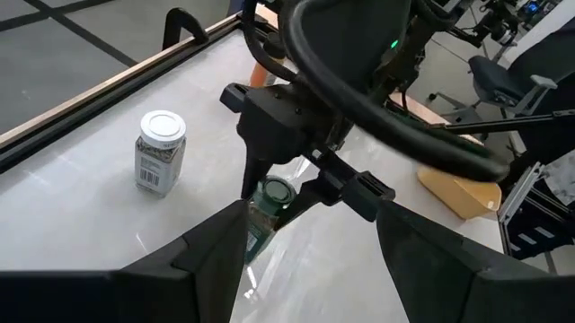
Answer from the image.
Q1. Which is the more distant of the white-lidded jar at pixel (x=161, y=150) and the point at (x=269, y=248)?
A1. point at (x=269, y=248)

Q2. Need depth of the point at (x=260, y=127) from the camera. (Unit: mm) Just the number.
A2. 200

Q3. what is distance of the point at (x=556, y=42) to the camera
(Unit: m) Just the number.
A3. 2.568

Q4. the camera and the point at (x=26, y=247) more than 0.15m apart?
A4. Yes.

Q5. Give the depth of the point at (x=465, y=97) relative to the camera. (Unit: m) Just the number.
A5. 3.237

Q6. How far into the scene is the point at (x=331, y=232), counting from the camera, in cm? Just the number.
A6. 43.9

